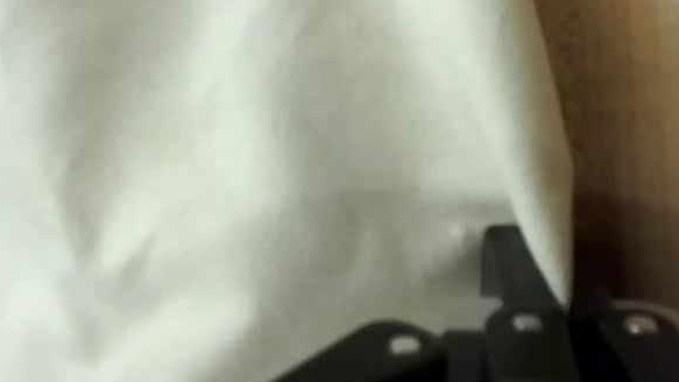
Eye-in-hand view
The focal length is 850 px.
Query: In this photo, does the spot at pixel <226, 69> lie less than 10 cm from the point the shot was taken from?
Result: No
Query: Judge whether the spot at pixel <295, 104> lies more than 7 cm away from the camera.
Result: Yes
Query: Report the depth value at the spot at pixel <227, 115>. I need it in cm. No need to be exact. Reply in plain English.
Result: From where the picture was taken, the spot at pixel <227, 115> is about 18 cm away.
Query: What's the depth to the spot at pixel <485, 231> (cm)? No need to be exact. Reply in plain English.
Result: The distance from the camera to the spot at pixel <485, 231> is 16 cm.
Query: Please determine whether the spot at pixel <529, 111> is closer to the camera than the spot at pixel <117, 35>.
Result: Yes
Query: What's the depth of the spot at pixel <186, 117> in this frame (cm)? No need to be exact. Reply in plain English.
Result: The spot at pixel <186, 117> is at a depth of 19 cm.
